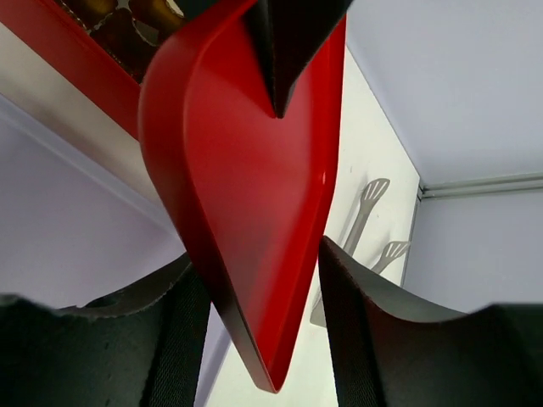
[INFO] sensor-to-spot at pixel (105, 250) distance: 25.2 cm
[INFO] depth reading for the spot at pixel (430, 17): 50.7 cm
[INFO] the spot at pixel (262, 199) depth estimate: 15.0 cm
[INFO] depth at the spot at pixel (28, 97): 22.6 cm
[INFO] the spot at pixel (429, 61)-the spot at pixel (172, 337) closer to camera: the spot at pixel (172, 337)
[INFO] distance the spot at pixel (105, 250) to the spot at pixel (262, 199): 16.4 cm
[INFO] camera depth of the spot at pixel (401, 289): 9.1 cm
